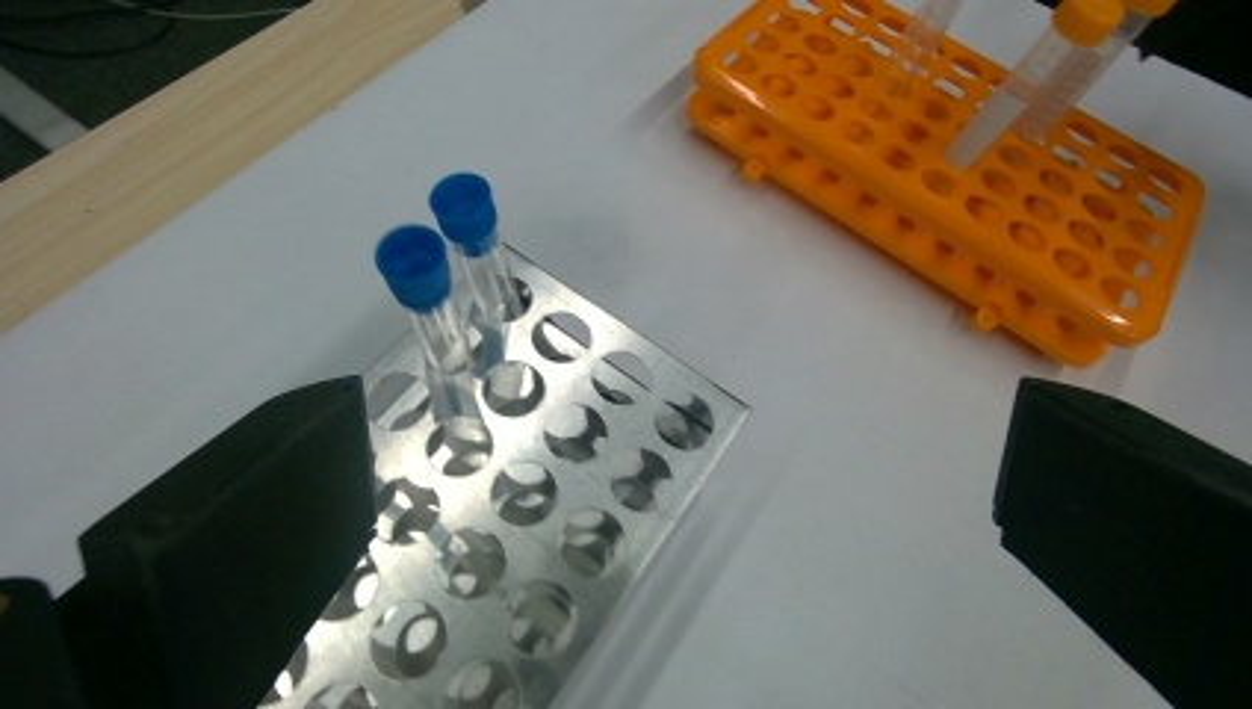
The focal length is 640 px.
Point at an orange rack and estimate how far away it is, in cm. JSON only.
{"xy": [1049, 231], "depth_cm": 28.9}
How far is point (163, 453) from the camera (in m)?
0.244
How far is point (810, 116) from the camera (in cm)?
31.8
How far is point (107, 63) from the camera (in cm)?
118.0
